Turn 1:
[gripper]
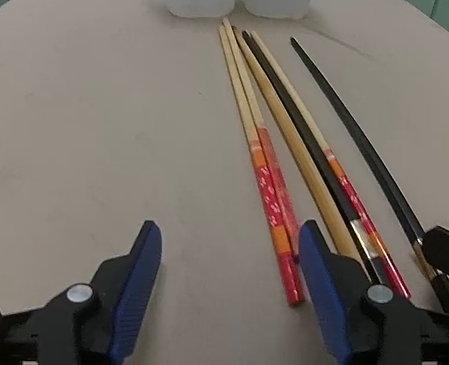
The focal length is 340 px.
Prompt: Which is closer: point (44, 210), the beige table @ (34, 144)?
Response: point (44, 210)

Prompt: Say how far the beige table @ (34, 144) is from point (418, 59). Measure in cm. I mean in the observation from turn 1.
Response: 32.4 cm

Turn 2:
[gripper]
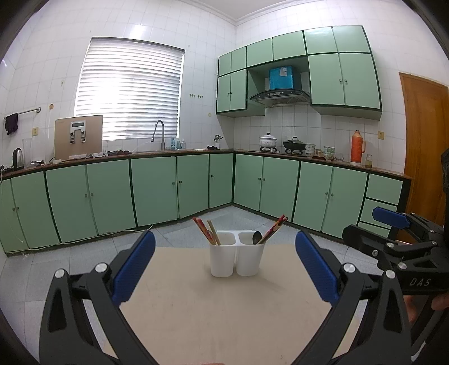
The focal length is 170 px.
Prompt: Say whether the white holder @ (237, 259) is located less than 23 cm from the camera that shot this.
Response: nope

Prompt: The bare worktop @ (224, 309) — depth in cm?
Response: 33.8 cm

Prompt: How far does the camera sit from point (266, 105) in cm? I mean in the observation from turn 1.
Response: 20.9 cm

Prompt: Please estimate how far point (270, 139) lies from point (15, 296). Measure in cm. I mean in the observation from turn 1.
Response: 15.4 cm

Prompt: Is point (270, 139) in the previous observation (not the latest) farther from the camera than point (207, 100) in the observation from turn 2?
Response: nope

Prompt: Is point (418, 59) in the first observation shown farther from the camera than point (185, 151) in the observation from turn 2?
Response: nope

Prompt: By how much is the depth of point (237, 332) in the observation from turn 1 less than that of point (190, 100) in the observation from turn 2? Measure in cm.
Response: 217.0 cm

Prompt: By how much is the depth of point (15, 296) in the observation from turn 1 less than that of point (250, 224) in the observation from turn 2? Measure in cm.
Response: 181.3 cm

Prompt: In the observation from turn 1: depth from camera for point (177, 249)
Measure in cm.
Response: 14.4 cm

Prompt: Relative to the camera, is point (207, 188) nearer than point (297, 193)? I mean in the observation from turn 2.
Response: nope

